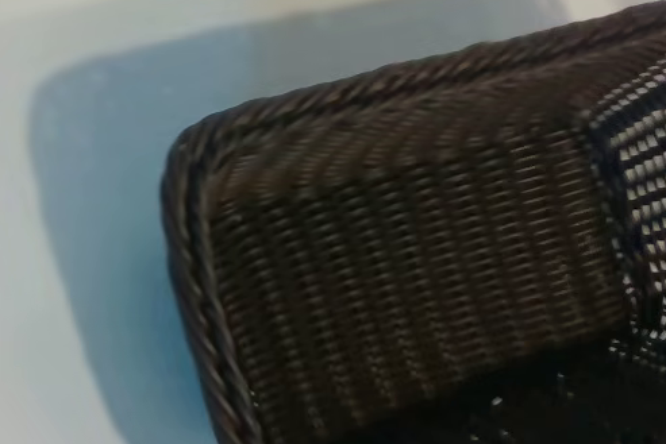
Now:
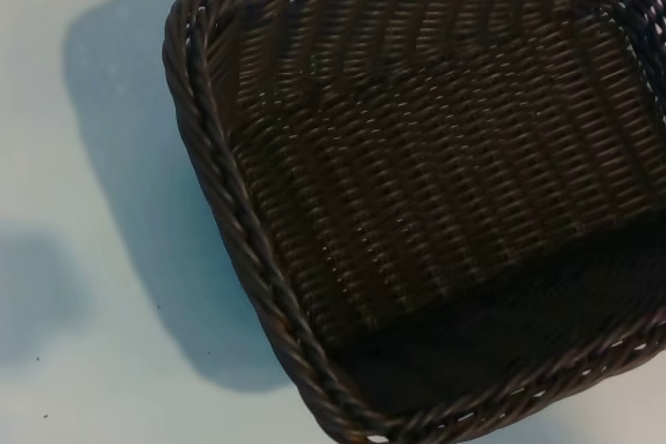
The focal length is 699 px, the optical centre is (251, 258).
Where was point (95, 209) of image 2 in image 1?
[52, 301]
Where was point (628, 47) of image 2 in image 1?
[592, 167]
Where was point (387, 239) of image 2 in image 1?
[346, 350]
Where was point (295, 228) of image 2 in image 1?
[258, 335]
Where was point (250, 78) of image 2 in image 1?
[232, 185]
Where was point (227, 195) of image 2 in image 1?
[209, 352]
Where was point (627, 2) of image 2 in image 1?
[599, 122]
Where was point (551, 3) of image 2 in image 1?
[529, 116]
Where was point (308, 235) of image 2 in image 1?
[270, 343]
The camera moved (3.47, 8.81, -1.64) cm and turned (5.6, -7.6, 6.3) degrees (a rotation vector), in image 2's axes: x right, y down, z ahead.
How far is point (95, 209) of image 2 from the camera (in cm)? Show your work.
In image 1: (52, 301)
Lens distortion: small
With the camera's turn undone = (52, 301) rotated by (-5.6, 7.6, -6.3) degrees = (157, 384)
Shift in y = 384 - 209 = 175 px
Pixels from centre = 384 - 258 = 126 px
Depth = (focal length · move down - pixels from centre · move ahead) / shift = (699 · 8.81 - 126 · (-1.64)) / 175 = (6158.19 - (-206.64)) / 175 = 6364.83 / 175 = 36.4 cm
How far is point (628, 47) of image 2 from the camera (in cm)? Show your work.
In image 1: (592, 167)
Lens distortion: small
With the camera's turn undone = (592, 167) rotated by (-5.6, 7.6, -6.3) degrees = (701, 187)
Shift in y = 187 - 47 = 140 px
Pixels from centre = 187 - 258 = -71 px
Depth = (focal length · move down - pixels from centre · move ahead) / shift = (699 · 8.81 - (-71) · (-1.64)) / 140 = (6158.19 - 116.44) / 140 = 6041.75 / 140 = 43.2 cm
